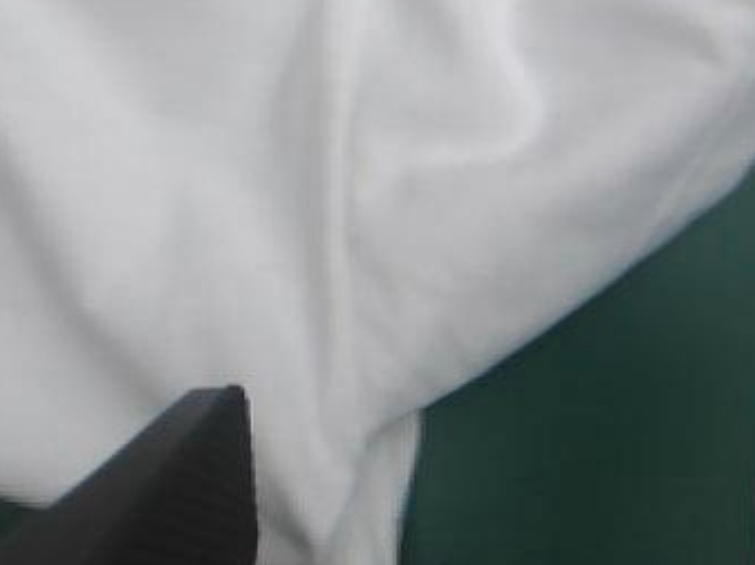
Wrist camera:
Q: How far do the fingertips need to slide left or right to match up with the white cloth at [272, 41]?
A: 5.8 cm left
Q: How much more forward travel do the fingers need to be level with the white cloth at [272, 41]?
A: ~18.0 cm
